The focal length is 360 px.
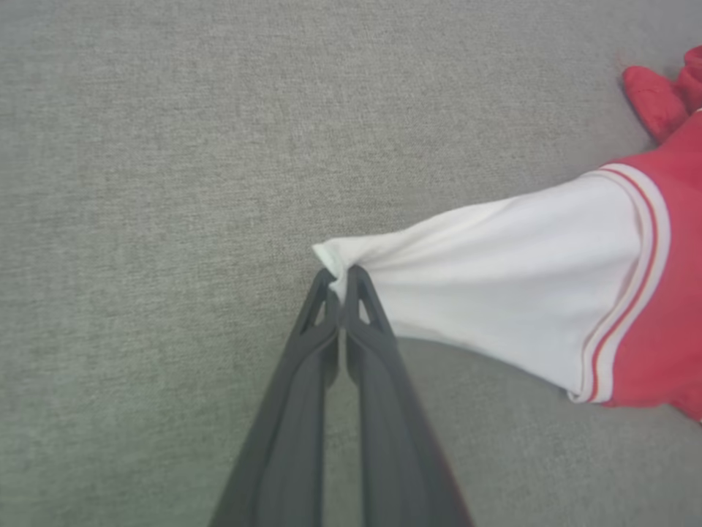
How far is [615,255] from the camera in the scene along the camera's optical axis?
0.441 ft

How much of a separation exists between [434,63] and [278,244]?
0.432 feet

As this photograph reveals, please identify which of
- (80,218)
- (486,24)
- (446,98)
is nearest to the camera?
(80,218)

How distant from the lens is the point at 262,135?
152 mm

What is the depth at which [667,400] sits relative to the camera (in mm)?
154

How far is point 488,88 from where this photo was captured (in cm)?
18.7

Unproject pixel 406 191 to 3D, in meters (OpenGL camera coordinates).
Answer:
(0.024, 0.032, -0.157)

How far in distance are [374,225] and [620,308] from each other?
4.12 inches

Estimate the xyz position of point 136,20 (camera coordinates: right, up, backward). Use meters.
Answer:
(-0.102, 0.115, -0.161)

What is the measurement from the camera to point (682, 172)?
0.515ft

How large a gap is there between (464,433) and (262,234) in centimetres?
10.9

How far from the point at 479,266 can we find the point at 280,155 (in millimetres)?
92

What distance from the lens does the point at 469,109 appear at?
0.588ft

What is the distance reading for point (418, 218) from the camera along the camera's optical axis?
6.07 inches

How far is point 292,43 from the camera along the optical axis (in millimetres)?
172

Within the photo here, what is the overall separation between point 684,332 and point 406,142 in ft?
0.484

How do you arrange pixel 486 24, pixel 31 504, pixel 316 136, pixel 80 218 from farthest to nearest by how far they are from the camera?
pixel 486 24, pixel 316 136, pixel 80 218, pixel 31 504

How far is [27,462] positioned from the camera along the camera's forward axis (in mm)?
107

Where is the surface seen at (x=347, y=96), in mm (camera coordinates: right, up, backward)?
(-2, 80, -167)

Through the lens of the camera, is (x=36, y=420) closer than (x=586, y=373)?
Yes

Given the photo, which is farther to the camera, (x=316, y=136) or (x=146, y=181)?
(x=316, y=136)

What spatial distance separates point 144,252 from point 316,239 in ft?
0.207

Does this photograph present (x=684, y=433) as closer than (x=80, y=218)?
No
